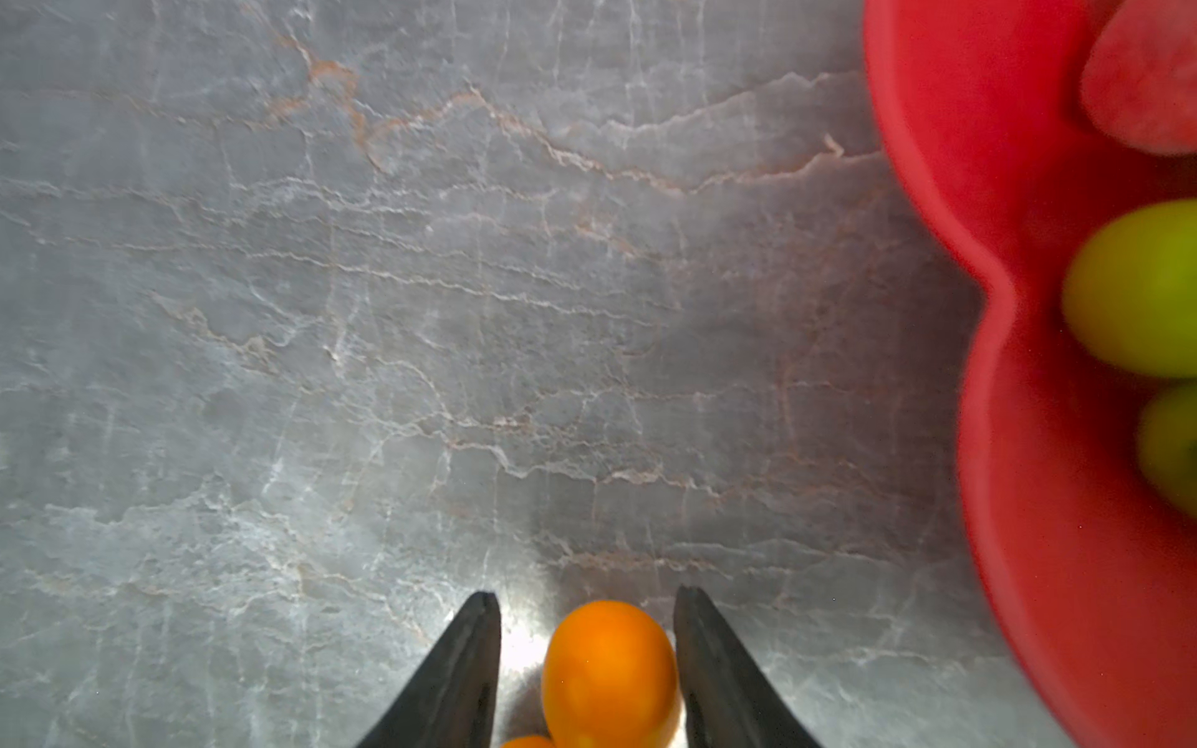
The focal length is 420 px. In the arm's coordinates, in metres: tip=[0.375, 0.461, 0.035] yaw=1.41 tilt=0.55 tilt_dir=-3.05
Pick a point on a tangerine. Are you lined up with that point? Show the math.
Tangerine: at (610, 667)
Where the gripper would land: (589, 609)
Error right in the picture ~ 0.005 m
Error up in the picture ~ -0.007 m
Picture right, in the arm's axes = (cos(yaw), sin(yaw)) = (cos(1.41), sin(1.41)) = (0.160, 0.987)
Picture up, in the arm's axes = (-sin(yaw), cos(yaw)) = (-0.987, 0.160)
Move = error right * picture right + error up * picture up = 0.005 * (0.160, 0.987) + (-0.007) * (-0.987, 0.160) = (0.008, 0.004) m
Goal = tip + move = (0.375, 0.461) + (0.008, 0.004) = (0.383, 0.465) m
Length of the move = sqrt(0.008**2 + 0.004**2) = 0.009 m
Lined up (within 0.02 m)? 0.009 < 0.02, so yes
